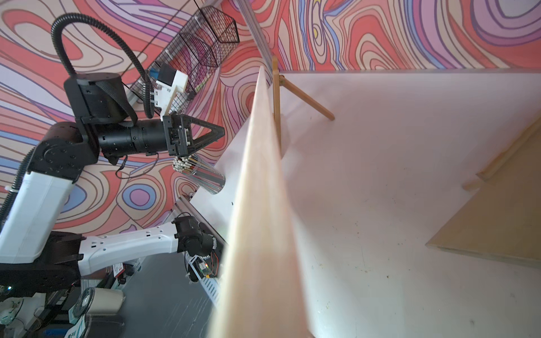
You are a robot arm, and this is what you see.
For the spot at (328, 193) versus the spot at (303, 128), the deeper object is the spot at (303, 128).
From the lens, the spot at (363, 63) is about 698 mm away.
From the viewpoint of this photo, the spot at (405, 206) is 417 mm away.
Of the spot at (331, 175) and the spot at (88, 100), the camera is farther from the spot at (331, 175).
